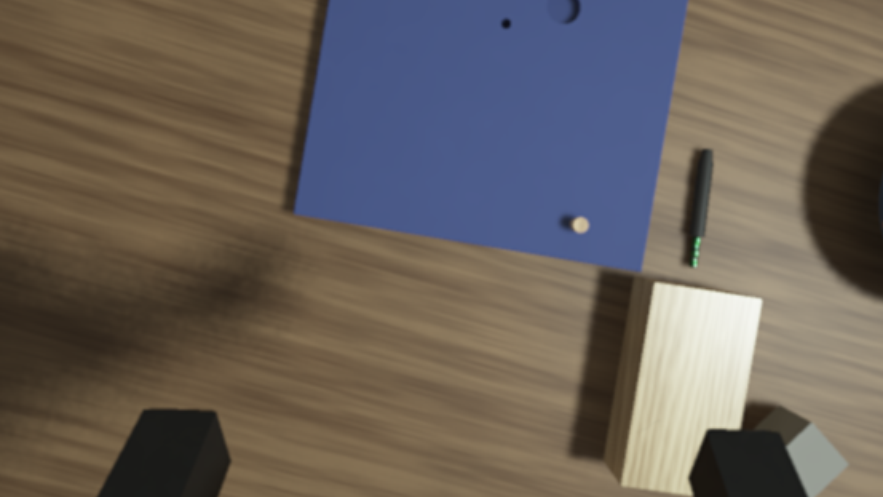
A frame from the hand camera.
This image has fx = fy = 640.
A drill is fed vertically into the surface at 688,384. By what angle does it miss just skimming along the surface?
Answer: 90 deg
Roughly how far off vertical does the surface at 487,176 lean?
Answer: 90 deg
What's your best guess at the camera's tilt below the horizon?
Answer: 86 deg
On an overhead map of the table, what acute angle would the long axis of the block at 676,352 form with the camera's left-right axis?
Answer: 81 deg
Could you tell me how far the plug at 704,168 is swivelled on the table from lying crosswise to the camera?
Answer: 83 deg
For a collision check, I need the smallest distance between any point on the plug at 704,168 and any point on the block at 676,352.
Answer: 8 mm
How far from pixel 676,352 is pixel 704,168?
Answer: 82 mm
